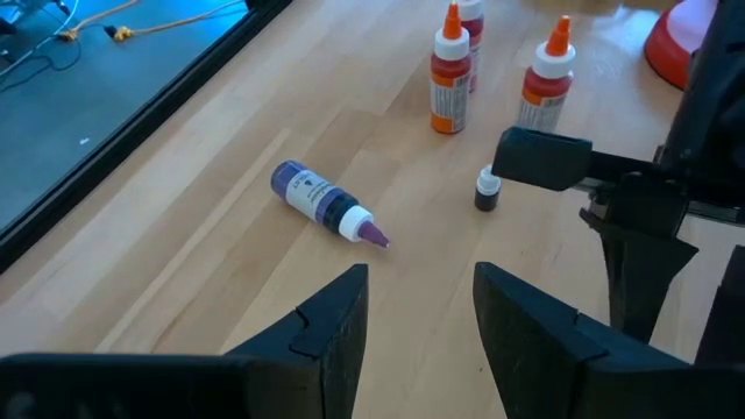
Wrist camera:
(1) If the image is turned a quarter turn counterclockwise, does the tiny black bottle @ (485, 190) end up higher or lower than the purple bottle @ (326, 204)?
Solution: higher
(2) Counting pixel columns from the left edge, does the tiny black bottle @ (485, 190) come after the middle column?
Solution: yes
